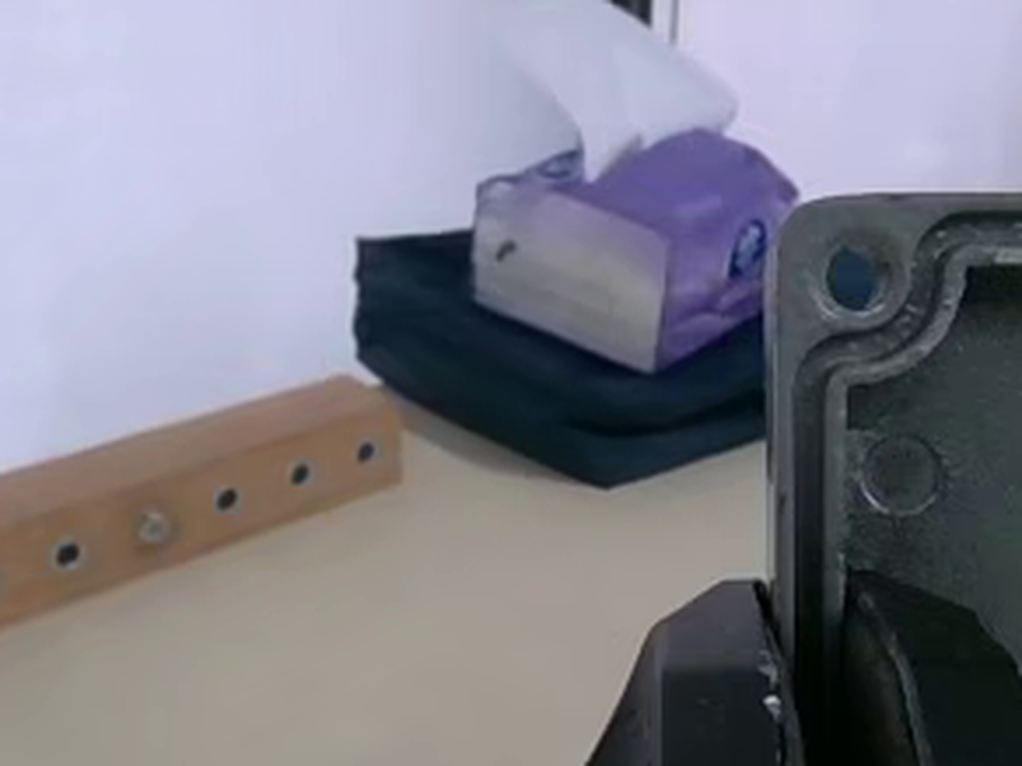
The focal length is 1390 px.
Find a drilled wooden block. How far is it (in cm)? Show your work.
Pixel: (78, 529)
Edge pixels: (76, 455), (118, 581)
Size in the image = sqrt((118 - 76)**2 + (581 - 455)**2) = 133 px
Physical size ~ 4.4 cm
Depth = focal length * physical size / size in the image = 1390 * 4.4 / 133 = 46.0 cm
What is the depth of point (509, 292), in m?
0.582
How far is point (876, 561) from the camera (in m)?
0.104
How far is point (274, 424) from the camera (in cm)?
49.0
